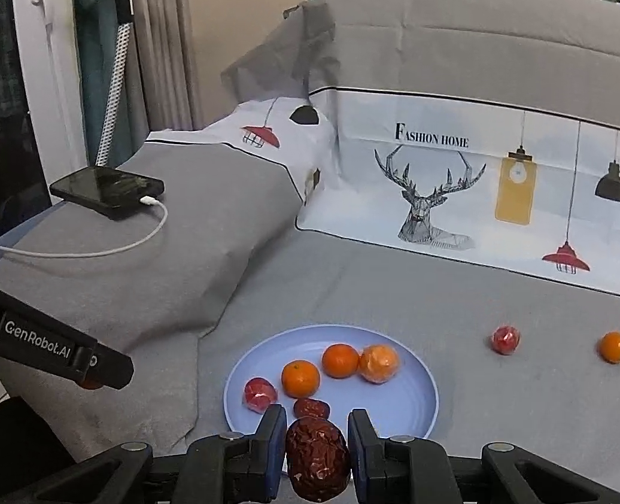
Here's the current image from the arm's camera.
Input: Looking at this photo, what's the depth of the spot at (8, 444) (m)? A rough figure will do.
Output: approximately 0.31 m
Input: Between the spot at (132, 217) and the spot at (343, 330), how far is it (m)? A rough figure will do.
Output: approximately 0.26 m
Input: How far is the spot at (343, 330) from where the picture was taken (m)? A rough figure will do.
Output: approximately 0.48 m
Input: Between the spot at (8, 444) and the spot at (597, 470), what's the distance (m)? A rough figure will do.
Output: approximately 0.54 m
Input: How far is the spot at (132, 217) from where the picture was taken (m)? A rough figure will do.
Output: approximately 0.46 m
